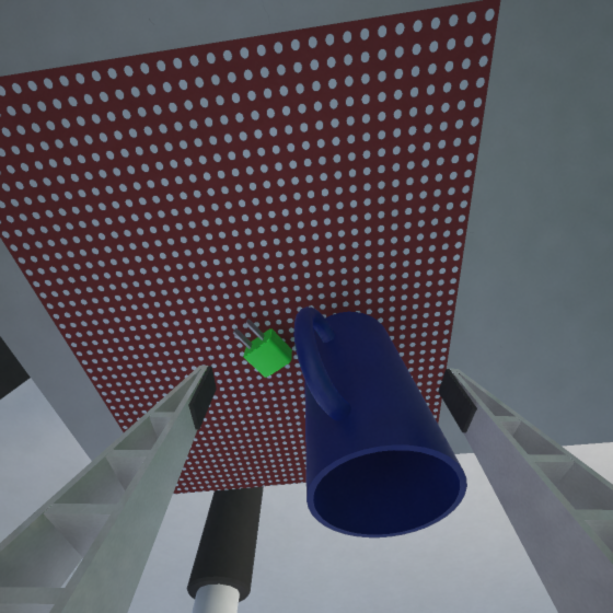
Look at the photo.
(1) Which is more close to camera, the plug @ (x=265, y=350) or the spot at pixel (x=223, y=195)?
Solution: the spot at pixel (x=223, y=195)
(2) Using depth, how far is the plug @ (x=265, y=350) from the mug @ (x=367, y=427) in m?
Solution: 0.102m
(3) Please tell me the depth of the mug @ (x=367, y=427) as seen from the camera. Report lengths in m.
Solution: 0.107m
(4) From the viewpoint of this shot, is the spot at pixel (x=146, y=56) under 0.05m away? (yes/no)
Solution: no
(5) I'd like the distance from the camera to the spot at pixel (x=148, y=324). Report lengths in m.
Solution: 0.199m
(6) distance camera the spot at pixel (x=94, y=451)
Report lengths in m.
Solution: 0.265m
